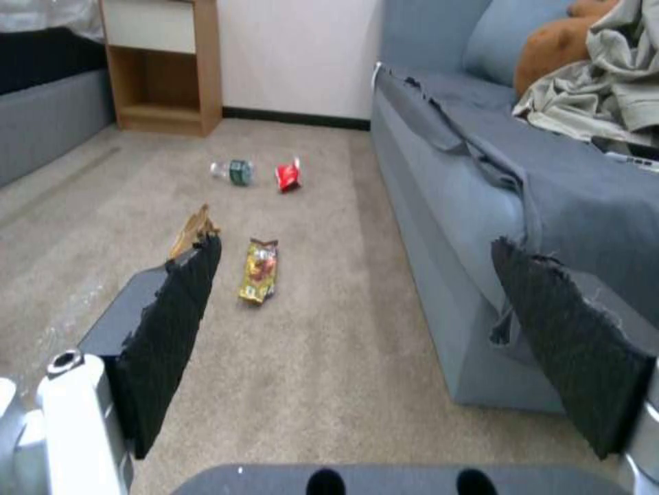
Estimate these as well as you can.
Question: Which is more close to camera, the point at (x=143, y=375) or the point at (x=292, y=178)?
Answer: point at (x=143, y=375)

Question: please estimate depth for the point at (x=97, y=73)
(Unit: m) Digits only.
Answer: 1.48

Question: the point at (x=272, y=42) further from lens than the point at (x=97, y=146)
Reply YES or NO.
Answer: YES

